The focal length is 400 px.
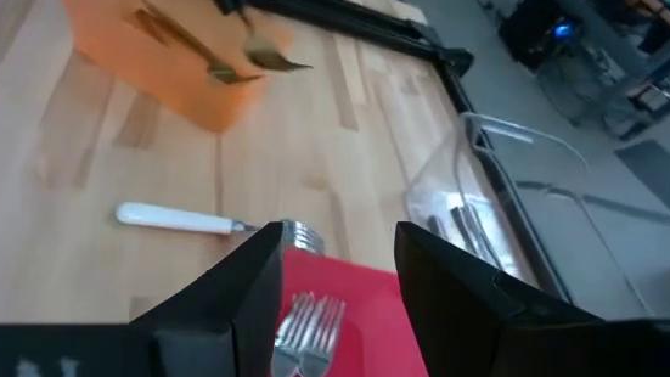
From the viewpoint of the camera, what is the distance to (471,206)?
47.2 centimetres

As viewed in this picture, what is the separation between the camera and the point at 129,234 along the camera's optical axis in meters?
0.279

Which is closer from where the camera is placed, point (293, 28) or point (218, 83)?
point (218, 83)

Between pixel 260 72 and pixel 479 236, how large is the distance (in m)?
0.302

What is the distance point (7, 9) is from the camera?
1.131 feet

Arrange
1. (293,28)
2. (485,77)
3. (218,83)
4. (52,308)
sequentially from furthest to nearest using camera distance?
1. (485,77)
2. (293,28)
3. (218,83)
4. (52,308)

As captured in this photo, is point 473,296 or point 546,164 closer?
point 473,296

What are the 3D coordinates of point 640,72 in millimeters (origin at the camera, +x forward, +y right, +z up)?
(2698, 2027, 774)

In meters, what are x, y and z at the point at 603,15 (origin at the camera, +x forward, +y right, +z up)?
(3.048, 2.039, 1.318)

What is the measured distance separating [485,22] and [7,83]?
379.9 cm

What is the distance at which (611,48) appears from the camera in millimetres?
2815

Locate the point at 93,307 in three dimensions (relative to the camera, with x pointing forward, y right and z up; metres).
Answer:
(0.243, -0.153, -0.075)

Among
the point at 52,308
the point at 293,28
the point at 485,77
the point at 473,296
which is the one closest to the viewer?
the point at 473,296

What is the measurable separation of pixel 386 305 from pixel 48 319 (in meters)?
0.218

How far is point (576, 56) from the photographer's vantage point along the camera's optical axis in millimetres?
3268

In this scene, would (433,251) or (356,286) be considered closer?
(433,251)

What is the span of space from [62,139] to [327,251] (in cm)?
23.4

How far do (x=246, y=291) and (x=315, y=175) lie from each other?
32.7 centimetres

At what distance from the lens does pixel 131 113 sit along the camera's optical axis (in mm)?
340

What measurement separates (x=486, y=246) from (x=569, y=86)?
11.349ft

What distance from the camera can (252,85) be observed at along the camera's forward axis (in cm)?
34.3

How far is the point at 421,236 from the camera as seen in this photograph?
0.310 feet

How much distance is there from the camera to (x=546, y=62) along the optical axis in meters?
3.265
